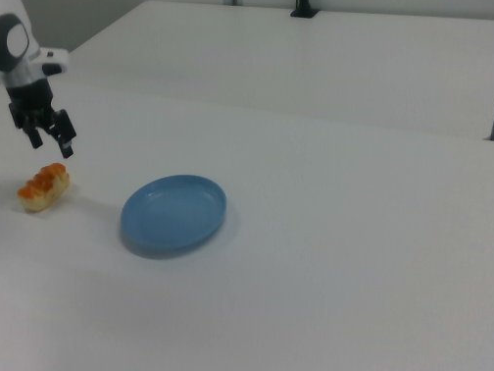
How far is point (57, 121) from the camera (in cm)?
109.5
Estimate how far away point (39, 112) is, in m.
1.115
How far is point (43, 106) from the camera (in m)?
1.103
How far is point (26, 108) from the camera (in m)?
1.093
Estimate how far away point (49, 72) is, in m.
1.069
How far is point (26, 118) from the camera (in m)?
1.138
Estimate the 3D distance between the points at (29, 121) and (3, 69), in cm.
20.5
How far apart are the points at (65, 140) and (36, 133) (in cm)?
11.9
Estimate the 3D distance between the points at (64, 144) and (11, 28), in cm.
26.4
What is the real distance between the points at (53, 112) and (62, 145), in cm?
7.0
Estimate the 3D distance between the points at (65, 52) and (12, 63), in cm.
14.9
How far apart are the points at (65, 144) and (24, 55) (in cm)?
19.1
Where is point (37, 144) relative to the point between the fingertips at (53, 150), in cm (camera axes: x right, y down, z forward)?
-3.7, -1.1, 2.0
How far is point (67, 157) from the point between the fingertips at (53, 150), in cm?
5.0
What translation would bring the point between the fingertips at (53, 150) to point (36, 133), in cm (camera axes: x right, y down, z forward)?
-3.7, -3.3, 1.2
